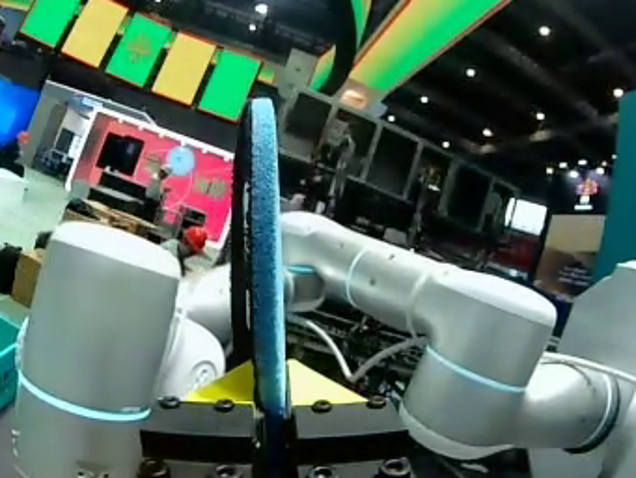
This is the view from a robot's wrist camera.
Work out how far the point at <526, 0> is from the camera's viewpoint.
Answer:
About 13.3 ft.
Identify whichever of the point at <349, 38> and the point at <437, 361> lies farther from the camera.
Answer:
The point at <349, 38> is the more distant one.
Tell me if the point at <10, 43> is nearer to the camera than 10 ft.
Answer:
No
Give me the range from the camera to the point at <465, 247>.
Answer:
8.9 ft, roughly.
